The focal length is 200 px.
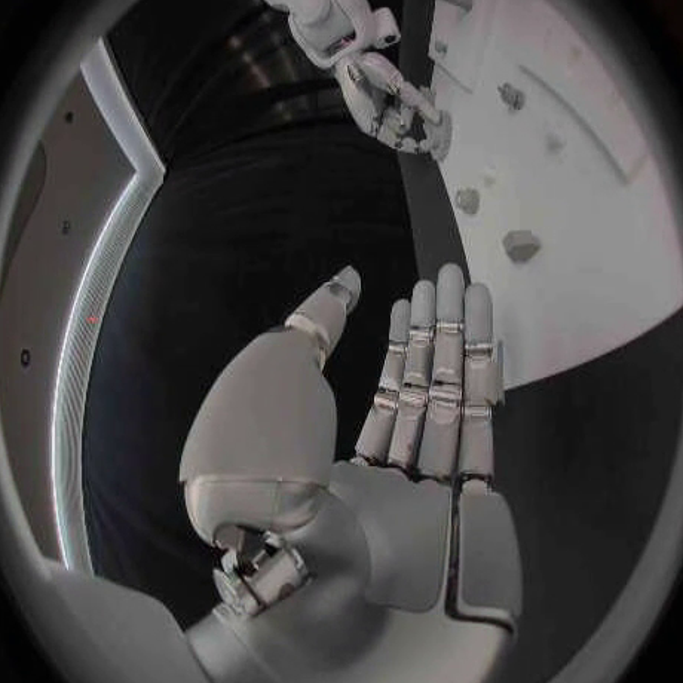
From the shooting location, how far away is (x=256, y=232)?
3.054 feet

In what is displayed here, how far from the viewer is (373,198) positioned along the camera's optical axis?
103.1 centimetres

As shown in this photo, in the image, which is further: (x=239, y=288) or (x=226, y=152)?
(x=226, y=152)

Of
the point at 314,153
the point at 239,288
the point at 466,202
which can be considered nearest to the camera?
the point at 466,202

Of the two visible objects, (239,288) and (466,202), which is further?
(239,288)

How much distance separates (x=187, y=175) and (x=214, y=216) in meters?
0.679

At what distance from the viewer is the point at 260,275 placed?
0.850 metres

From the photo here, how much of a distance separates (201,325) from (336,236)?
70.0 centimetres

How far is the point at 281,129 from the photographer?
128.5cm

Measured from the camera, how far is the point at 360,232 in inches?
37.33

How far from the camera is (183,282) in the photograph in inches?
32.43

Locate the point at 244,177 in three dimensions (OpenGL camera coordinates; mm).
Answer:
(-643, 871, -1089)

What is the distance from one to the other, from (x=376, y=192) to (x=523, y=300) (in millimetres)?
1138

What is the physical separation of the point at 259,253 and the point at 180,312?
442 millimetres

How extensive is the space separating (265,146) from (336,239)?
101.2cm

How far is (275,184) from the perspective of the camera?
1049 mm

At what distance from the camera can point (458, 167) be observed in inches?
7.98

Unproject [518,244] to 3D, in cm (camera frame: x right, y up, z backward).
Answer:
(12.4, 5.6, -10.3)

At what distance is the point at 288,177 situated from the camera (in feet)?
3.516

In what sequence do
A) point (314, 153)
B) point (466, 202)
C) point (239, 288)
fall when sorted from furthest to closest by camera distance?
point (314, 153)
point (239, 288)
point (466, 202)

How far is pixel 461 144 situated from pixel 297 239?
0.838 meters

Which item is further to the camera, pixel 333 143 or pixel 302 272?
pixel 333 143

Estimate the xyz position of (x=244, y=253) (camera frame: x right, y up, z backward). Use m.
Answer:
(-0.473, 0.346, -0.889)
